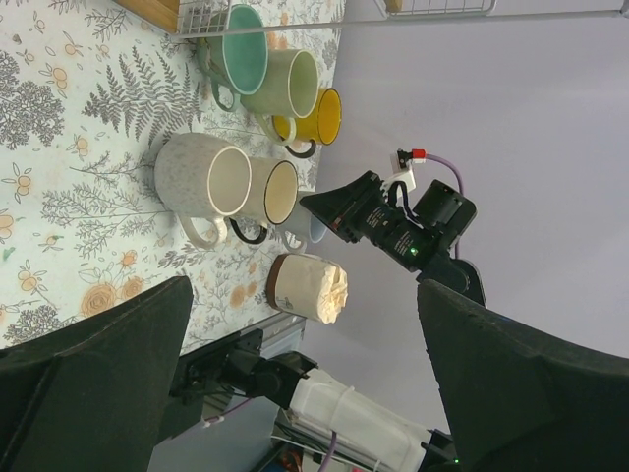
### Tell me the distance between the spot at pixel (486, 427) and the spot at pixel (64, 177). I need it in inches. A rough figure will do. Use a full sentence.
The real-world distance between the spot at pixel (486, 427) and the spot at pixel (64, 177) is approximately 15 inches.

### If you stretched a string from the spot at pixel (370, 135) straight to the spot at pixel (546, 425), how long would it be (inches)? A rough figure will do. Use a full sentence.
distance from the spot at pixel (370, 135) to the spot at pixel (546, 425) is roughly 31 inches

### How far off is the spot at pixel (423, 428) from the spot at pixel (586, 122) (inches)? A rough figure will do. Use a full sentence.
The direct distance between the spot at pixel (586, 122) and the spot at pixel (423, 428) works out to 22 inches.

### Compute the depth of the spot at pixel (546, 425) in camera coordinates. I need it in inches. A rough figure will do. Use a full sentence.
The spot at pixel (546, 425) is at a depth of 3 inches.

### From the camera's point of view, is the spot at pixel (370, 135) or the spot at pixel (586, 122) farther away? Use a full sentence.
Between the spot at pixel (586, 122) and the spot at pixel (370, 135), the object deeper in the scene is the spot at pixel (370, 135).

